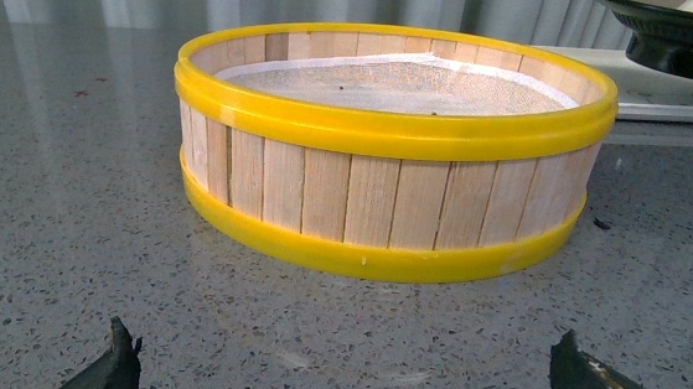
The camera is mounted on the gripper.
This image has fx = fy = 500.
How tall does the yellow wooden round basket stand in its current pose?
0.066m.

